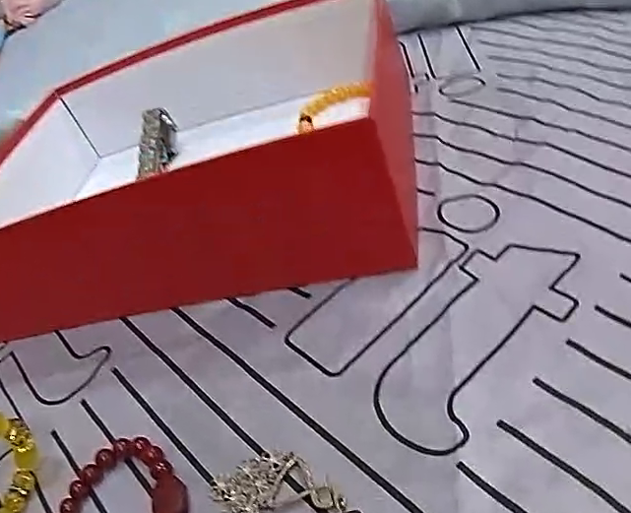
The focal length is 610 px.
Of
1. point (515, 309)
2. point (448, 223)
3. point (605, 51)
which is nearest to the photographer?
point (515, 309)

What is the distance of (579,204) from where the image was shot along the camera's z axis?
0.763 ft

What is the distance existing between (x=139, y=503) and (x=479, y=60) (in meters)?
0.307

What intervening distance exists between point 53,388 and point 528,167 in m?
0.232

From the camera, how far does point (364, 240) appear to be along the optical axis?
0.225 meters

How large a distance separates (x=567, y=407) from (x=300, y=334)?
10.0 centimetres

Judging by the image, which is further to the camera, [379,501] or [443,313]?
[443,313]

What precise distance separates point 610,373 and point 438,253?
84mm

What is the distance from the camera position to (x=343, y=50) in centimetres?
35.8

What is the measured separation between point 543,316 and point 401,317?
51mm

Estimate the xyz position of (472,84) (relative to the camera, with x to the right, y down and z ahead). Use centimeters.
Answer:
(8.9, -10.0, 33.0)

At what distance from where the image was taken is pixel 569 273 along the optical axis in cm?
20.7

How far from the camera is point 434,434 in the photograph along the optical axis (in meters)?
0.177

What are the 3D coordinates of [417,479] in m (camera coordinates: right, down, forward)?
(0.031, 0.063, 0.168)

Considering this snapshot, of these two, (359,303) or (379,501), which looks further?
(359,303)

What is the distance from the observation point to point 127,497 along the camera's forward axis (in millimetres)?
194

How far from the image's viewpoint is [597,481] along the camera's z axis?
0.148 m

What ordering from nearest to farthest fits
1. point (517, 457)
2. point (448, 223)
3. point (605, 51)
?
point (517, 457), point (448, 223), point (605, 51)

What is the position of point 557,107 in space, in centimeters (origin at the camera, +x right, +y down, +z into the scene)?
(12.3, -8.0, 28.9)

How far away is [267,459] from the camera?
18.8cm

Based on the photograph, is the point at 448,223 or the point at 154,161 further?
the point at 154,161

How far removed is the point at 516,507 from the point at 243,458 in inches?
3.54

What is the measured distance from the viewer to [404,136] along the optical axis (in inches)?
10.22
